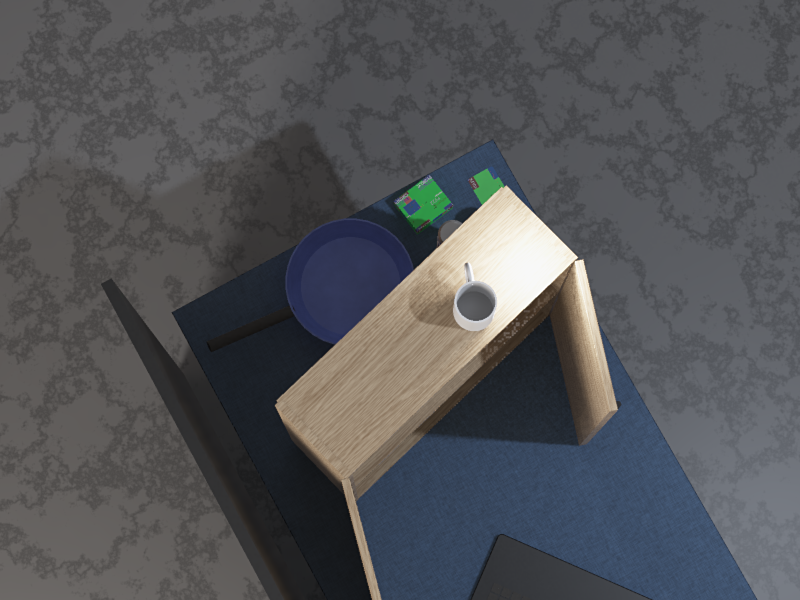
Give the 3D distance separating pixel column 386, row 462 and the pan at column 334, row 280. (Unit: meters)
0.4 m
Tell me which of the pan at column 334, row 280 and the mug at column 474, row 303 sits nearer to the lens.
The mug
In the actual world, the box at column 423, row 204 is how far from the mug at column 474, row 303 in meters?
0.6 m
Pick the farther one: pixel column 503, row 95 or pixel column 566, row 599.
Pixel column 503, row 95
